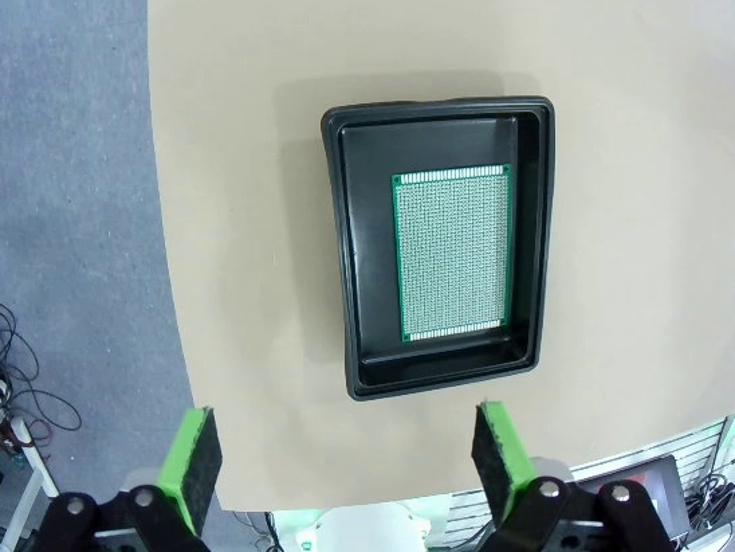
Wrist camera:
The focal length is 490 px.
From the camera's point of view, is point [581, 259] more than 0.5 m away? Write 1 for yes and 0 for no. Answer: 0
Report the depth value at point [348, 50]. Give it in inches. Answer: 10.3
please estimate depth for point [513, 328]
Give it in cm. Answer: 34.4
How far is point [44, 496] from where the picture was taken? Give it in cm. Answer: 143.6
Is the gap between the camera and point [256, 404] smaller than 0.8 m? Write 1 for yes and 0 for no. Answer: 1
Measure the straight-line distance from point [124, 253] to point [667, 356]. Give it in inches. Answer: 46.5
